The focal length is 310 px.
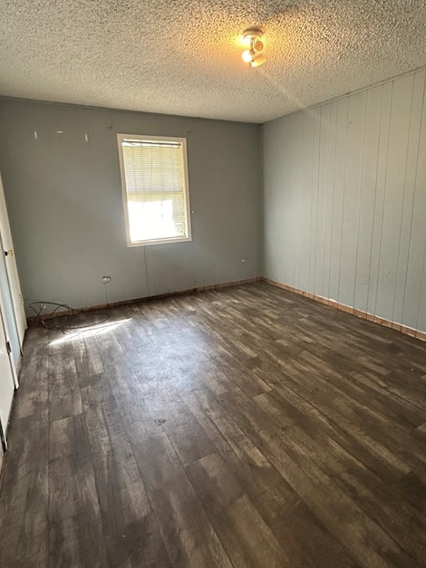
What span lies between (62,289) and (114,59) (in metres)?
2.60

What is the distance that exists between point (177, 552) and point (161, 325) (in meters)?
2.34

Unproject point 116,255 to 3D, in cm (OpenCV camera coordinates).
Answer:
(-125, -39, 410)

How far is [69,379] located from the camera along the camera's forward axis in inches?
102

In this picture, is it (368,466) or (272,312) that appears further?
(272,312)

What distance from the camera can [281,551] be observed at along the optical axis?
1297 mm

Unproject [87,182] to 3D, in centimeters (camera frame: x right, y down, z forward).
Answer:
(-150, -124, 374)

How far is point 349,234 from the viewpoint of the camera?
3.51 m

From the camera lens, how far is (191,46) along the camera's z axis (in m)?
2.12

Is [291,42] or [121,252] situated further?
[121,252]

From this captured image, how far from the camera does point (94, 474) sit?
1.71 metres

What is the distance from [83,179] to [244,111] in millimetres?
2190

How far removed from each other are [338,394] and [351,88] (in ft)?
9.74

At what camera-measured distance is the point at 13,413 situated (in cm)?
223

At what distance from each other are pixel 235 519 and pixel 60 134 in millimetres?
3925

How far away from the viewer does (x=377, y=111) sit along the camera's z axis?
2947mm

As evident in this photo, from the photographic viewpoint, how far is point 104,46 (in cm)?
213

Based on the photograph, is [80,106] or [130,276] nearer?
[80,106]

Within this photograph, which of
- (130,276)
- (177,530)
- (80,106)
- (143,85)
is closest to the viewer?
(177,530)

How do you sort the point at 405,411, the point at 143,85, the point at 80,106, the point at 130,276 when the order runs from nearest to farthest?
the point at 405,411 → the point at 143,85 → the point at 80,106 → the point at 130,276

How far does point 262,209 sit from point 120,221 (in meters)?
2.21

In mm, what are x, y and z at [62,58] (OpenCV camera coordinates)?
(-1154, -1742, 2332)

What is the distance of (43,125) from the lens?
3.45 metres
